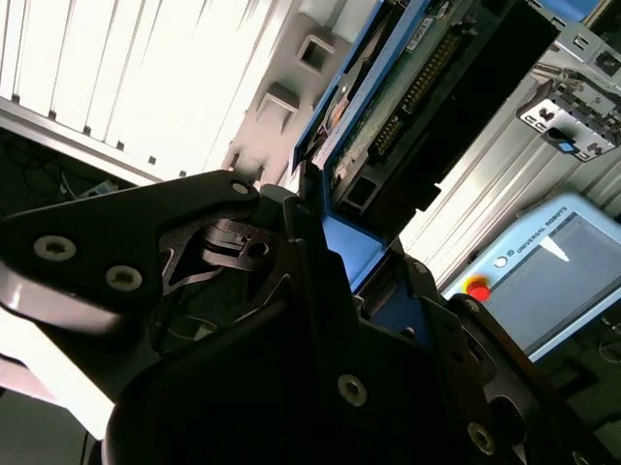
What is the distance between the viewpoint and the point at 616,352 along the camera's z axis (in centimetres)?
179.5

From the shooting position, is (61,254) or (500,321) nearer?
(61,254)

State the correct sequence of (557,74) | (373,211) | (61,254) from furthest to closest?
1. (557,74)
2. (373,211)
3. (61,254)

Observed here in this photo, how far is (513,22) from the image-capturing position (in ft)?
0.350

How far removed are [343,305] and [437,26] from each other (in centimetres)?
9.1

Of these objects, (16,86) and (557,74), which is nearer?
(557,74)

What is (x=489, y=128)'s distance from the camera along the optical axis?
0.462m

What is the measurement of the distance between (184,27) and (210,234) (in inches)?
14.86

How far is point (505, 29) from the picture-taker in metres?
0.107

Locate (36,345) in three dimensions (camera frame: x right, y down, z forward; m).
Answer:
(-0.047, 0.020, 0.066)

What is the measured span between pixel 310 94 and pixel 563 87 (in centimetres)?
24.2

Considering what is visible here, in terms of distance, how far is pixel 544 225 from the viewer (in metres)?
0.490

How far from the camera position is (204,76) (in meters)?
0.423

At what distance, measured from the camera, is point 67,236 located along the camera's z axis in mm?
70

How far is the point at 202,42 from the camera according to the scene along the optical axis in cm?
40.5

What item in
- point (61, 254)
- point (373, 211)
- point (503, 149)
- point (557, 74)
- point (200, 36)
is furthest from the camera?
point (503, 149)

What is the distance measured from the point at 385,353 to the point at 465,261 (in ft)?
1.705

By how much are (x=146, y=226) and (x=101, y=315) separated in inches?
0.91

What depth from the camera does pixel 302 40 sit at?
402 millimetres

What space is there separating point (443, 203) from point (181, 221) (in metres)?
0.474

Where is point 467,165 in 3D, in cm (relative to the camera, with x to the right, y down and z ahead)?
(20.1, -8.3, 48.5)

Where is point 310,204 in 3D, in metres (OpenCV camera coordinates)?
(0.000, -0.008, 0.125)

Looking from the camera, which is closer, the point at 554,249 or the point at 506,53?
the point at 506,53
